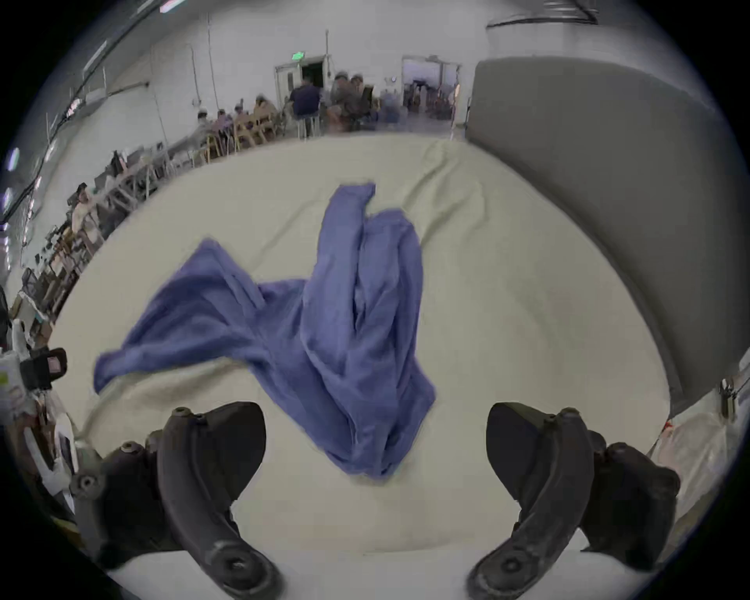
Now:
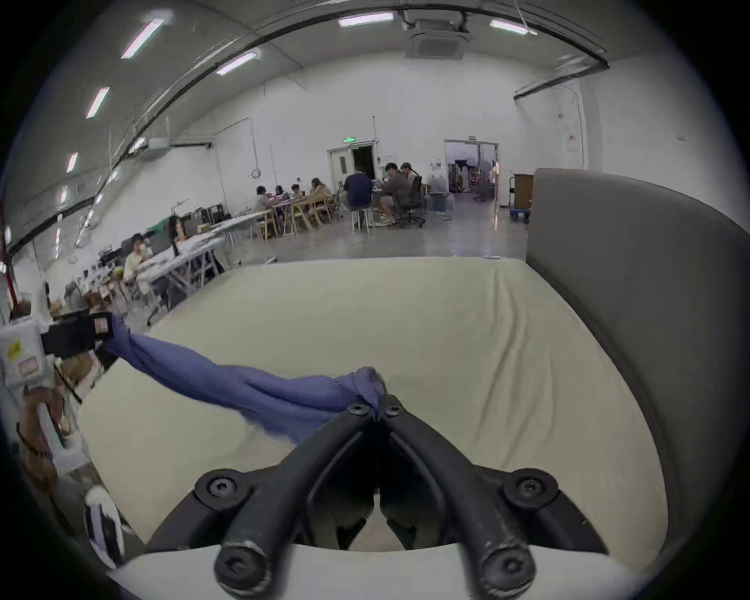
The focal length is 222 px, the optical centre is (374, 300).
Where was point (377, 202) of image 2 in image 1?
[324, 112]
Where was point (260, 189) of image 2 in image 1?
[201, 114]
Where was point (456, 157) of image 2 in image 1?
[415, 77]
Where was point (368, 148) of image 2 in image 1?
[318, 64]
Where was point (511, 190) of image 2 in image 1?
[468, 108]
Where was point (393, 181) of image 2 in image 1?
[342, 90]
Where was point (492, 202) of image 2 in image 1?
[449, 121]
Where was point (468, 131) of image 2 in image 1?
[429, 49]
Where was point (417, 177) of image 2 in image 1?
[368, 87]
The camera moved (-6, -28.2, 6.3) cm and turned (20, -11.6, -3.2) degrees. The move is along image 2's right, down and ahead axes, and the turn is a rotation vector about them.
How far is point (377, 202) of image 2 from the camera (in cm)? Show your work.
Same point in image 1: (324, 112)
Lens distortion: too large to triangulate
Depth by eye: about 404.9 cm
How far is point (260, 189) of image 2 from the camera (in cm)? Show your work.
Same point in image 1: (201, 114)
Lens distortion: too large to triangulate
Depth by eye: about 425.4 cm
